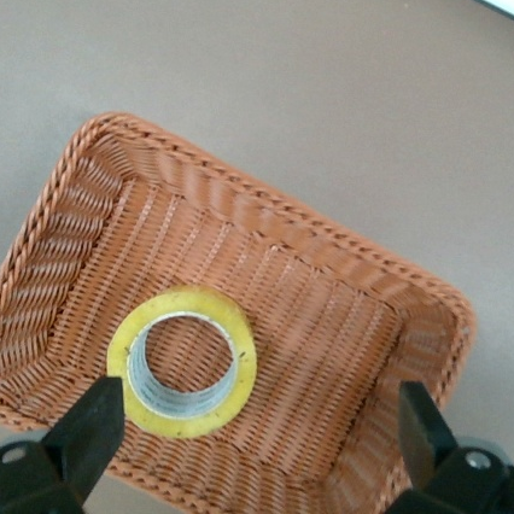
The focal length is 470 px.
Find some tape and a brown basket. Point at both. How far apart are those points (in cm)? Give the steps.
Tape: at (162, 410), depth ≈ 35.9 cm
Brown basket: at (138, 215), depth ≈ 40.1 cm
Offset across the image ≈ 15.5 cm
Depth offset = 40.1 − 35.9 = 4.2 cm
Total distance = √(offset across the image² + depth offset²) = √(15.5² + 4.2²) = 16.1 cm
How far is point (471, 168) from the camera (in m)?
0.437
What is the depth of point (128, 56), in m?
0.409
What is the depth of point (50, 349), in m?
0.393
